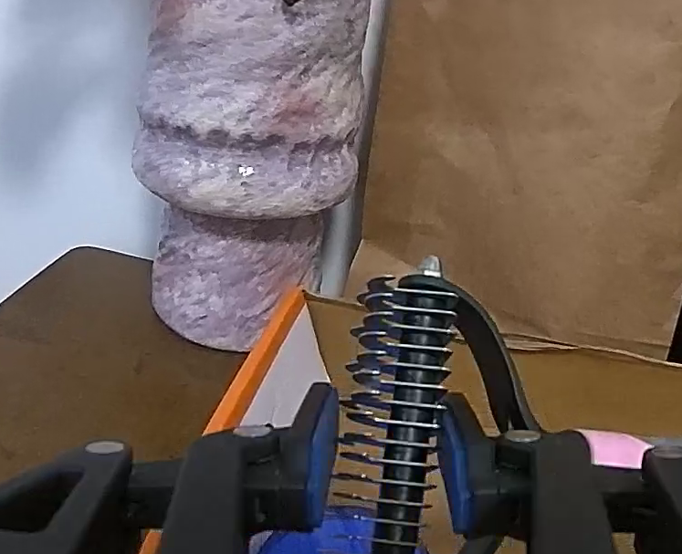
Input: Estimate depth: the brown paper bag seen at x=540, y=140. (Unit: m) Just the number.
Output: 0.362
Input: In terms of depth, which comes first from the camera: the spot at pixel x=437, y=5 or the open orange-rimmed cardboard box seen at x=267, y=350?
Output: open orange-rimmed cardboard box seen at x=267, y=350
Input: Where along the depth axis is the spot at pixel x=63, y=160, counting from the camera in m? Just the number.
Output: 0.516
